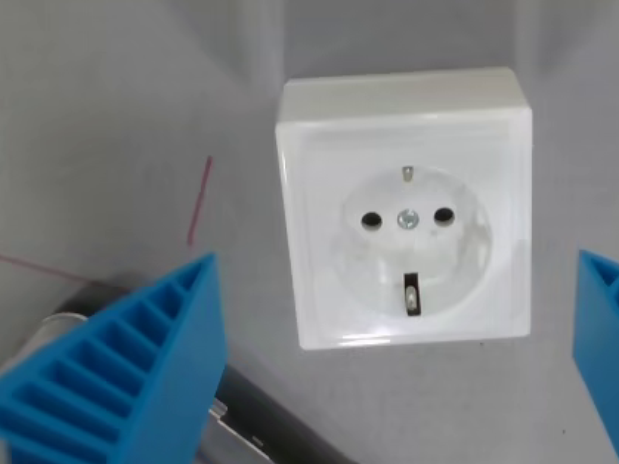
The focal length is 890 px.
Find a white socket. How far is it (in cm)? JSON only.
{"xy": [405, 167], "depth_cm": 21.3}
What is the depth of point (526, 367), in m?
0.291
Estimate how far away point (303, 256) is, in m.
0.223
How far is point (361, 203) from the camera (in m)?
0.227
